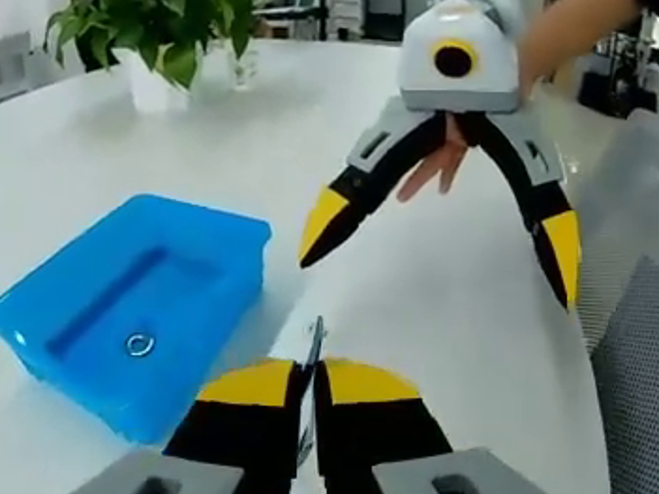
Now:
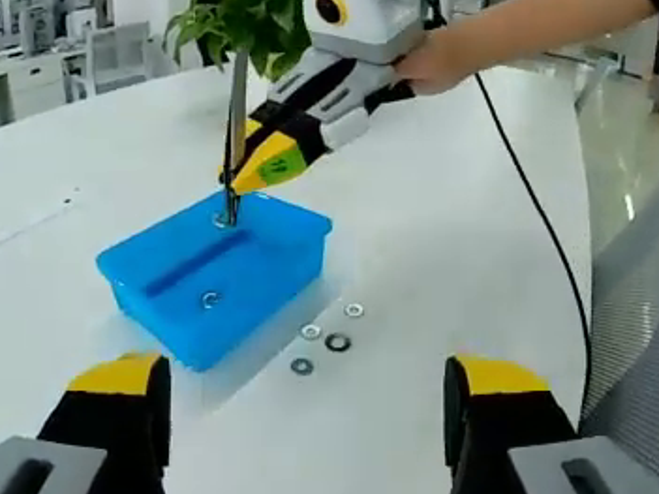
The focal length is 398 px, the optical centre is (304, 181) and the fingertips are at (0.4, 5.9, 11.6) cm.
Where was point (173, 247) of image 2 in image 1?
[78, 281]
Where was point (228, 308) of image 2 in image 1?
[164, 352]
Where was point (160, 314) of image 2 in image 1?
[77, 374]
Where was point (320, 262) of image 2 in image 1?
[260, 274]
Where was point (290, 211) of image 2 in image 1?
[213, 216]
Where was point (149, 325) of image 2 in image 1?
[68, 391]
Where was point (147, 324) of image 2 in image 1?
[65, 389]
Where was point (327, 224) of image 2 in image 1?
[263, 228]
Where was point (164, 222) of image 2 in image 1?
[63, 251]
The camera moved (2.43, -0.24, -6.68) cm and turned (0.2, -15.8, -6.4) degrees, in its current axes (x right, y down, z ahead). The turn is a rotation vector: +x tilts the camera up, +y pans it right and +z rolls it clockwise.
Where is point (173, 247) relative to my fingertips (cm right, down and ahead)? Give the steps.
Same point in image 1: (78, 281)
Lens distortion: too large to triangulate
Depth by eye ~ 33.9 cm
Right of the camera ~ -11.7 cm
Down from the camera ~ 5.8 cm
Offset = (right, down, depth) - fingertips = (-11.7, 5.8, 33.9) - (0.4, 5.9, 11.6) = (-12.1, -0.1, 22.3) cm
If I closed now, would that point be between the fingertips? no
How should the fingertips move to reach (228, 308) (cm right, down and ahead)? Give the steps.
Same point in image 1: (164, 352)
Lens distortion: too large to triangulate
Depth by eye ~ 25.0 cm
Right of the camera ~ -5.1 cm
Down from the camera ~ 8.4 cm
Offset = (right, down, depth) - fingertips = (-5.1, 8.4, 25.0) - (0.4, 5.9, 11.6) = (-5.5, 2.5, 13.4) cm
If I closed now, would that point be between the fingertips? no
